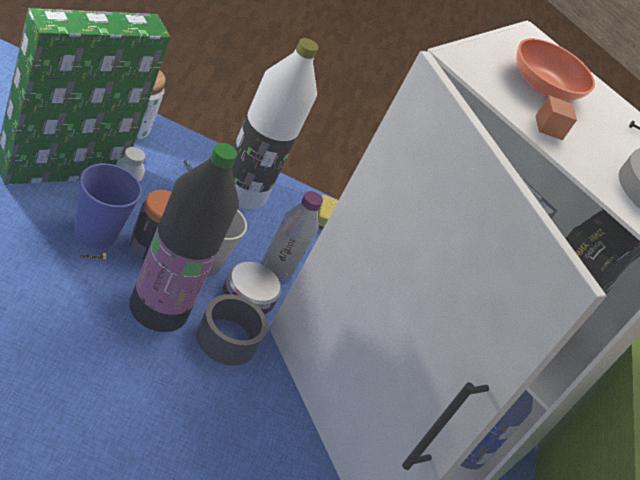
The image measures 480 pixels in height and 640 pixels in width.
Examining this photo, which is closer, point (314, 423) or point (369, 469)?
point (369, 469)

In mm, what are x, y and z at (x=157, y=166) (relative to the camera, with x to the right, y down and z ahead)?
(-270, -122, 1647)

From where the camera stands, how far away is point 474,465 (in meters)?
1.434

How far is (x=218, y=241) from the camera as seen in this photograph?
1.303 metres

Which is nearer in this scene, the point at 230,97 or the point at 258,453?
the point at 258,453

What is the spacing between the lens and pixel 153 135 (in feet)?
5.572

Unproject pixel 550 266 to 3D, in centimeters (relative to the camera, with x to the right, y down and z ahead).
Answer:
(23.2, 2.7, 99.7)

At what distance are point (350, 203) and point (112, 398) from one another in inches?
15.85

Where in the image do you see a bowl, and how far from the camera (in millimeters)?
(553, 70), 1233 millimeters

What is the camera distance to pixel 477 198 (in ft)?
3.554

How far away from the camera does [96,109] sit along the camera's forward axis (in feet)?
4.774

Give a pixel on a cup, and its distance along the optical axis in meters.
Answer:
(101, 217), 1.411 meters

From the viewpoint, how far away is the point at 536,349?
1020mm

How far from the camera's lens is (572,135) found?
45.31 inches

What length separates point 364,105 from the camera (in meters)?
3.431

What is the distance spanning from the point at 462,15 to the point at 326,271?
10.146 ft

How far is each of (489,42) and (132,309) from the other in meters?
0.613

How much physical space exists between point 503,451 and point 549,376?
0.937 feet

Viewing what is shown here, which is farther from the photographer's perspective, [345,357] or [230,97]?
[230,97]
